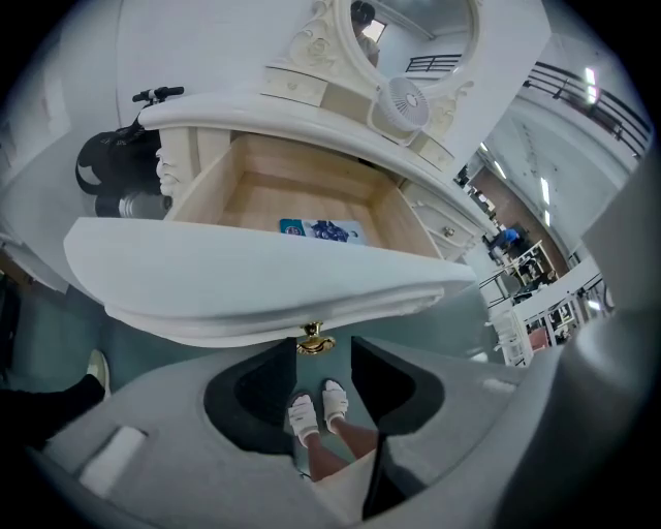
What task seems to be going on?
Opening or closing a dresser drawer.

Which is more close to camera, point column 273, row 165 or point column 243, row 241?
point column 243, row 241

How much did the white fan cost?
The photo doesn't show what the fan cost, so I can't tell.

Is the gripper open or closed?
It's open.

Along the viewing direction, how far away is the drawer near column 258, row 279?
around 2.9 inches

